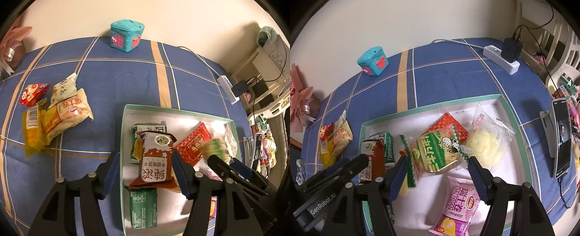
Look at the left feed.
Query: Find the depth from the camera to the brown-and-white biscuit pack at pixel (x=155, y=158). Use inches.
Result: The depth of the brown-and-white biscuit pack at pixel (x=155, y=158) is 5.3in.
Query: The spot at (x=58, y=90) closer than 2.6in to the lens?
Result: No.
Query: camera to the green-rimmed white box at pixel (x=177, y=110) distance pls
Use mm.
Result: The z-distance from the camera to the green-rimmed white box at pixel (x=177, y=110) is 201mm.
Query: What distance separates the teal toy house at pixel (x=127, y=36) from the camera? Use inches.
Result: The camera sees the teal toy house at pixel (x=127, y=36) at a depth of 8.6in.
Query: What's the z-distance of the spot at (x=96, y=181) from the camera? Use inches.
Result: From where the picture was taken, the spot at (x=96, y=181) is about 2.8in away.
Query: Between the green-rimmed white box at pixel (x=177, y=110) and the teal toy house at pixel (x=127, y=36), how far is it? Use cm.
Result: The vector from the teal toy house at pixel (x=127, y=36) to the green-rimmed white box at pixel (x=177, y=110) has a length of 22.9cm.
